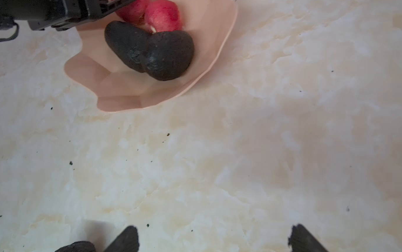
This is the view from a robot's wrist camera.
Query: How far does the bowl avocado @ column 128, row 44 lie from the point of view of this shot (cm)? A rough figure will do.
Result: I'd say 27 cm.
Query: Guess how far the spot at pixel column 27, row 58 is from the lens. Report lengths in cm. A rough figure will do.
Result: That's 43 cm.
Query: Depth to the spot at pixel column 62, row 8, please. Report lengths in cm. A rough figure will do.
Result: It's about 20 cm away.
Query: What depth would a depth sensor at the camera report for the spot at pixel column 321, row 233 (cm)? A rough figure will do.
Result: I'd estimate 19 cm.
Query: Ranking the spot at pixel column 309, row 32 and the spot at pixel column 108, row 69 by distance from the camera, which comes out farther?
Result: It would be the spot at pixel column 108, row 69.
